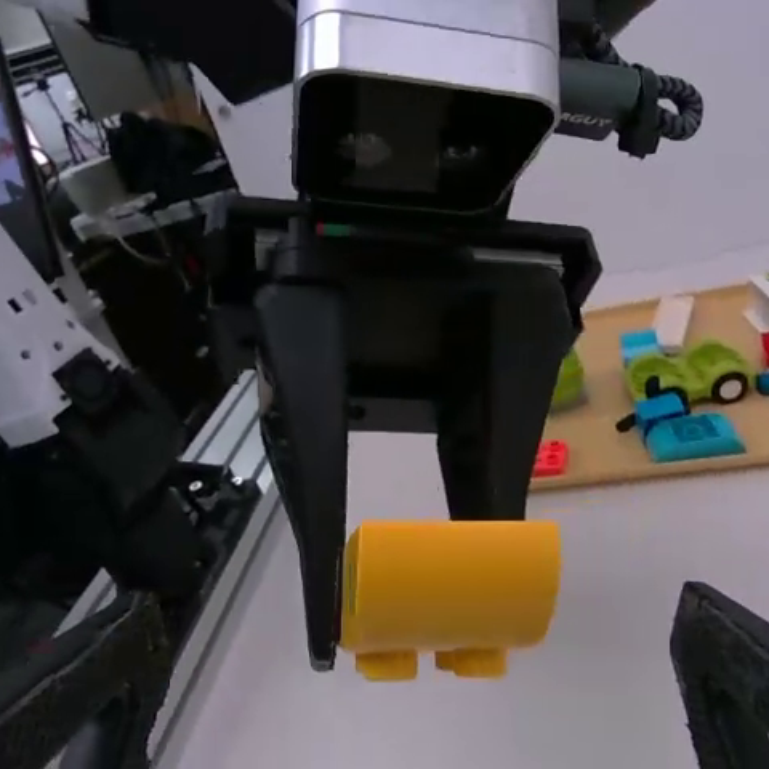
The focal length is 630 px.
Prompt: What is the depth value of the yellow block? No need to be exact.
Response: 9 cm

